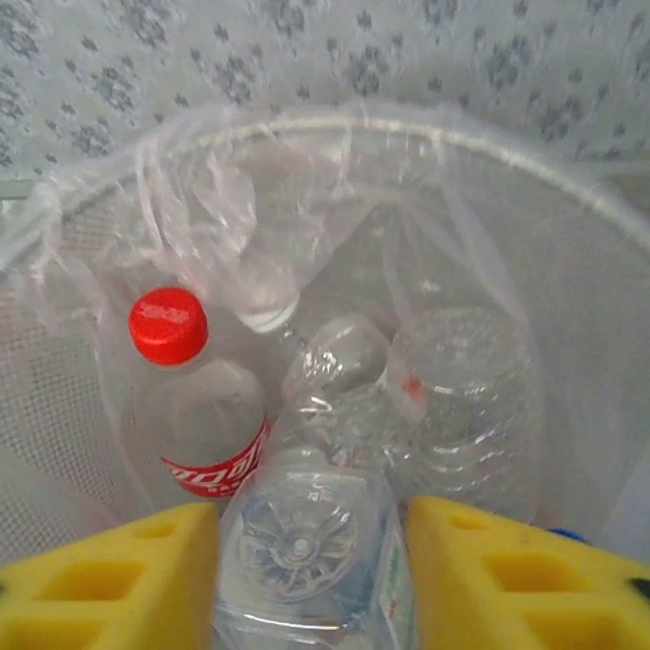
<question>Is the bin at [3, 466] closer to the left or right edge of the photo?</question>
<answer>Left</answer>
<question>To get the red cap at [168, 328] more centred, should the arm rotate the camera a bit right?</question>
<answer>No</answer>
